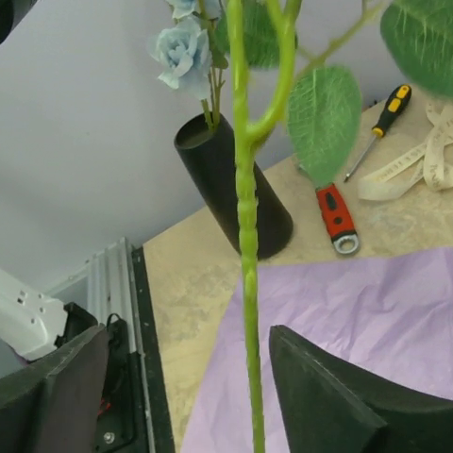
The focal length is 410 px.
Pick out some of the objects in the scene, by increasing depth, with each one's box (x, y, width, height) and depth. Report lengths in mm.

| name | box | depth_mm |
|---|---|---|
| blue artificial flower | [148, 16, 64, 84] | 388 |
| black cylindrical vase | [175, 115, 119, 145] | 489 |
| red box cutter | [316, 183, 44, 73] | 562 |
| yellow black screwdriver | [344, 84, 67, 98] | 636 |

